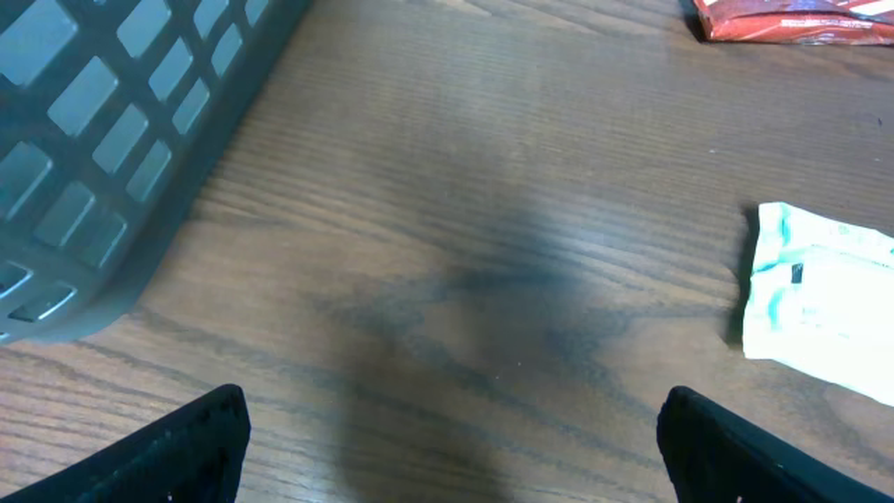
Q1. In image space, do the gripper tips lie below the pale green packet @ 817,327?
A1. Yes.

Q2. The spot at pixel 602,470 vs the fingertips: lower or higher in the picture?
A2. In the picture, the spot at pixel 602,470 appears lower than the fingertips.

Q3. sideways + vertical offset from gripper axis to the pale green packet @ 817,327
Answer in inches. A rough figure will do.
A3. The alignment correction needed for the pale green packet @ 817,327 in gripper coordinates is 7 in right and 2 in down.

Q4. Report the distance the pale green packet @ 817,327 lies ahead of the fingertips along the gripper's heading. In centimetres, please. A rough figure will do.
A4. The pale green packet @ 817,327: 10 cm.

